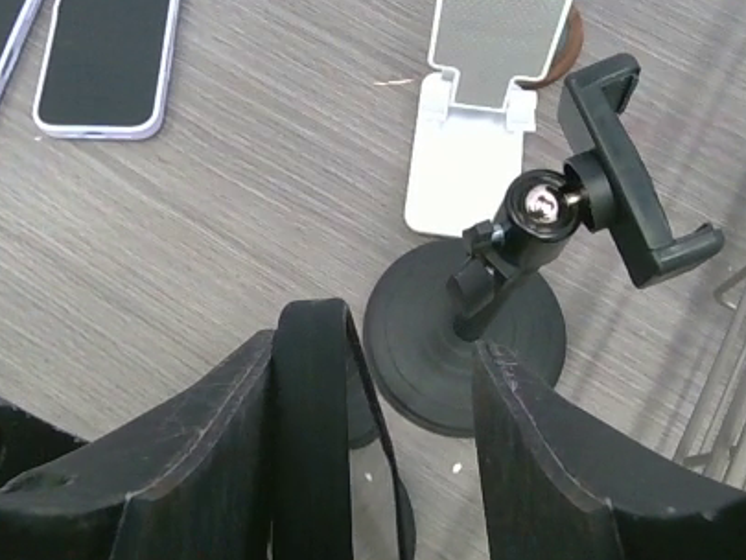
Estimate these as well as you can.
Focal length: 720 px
Which image half, right or left, should the arm drop a lid in so it is on the other side from the part of the white stand located at (x=490, y=104)?
(A) left
(B) right
A
Assuming x increases rightward, does the empty black clamp stand located at (x=592, y=196) have a larger x-coordinate than the image's centre pixel?
(A) yes
(B) no
A
Sliding the white stand located at (x=490, y=104) straight sideways out of the frame, which way is the longer trip, left or right?
(A) left
(B) right
A
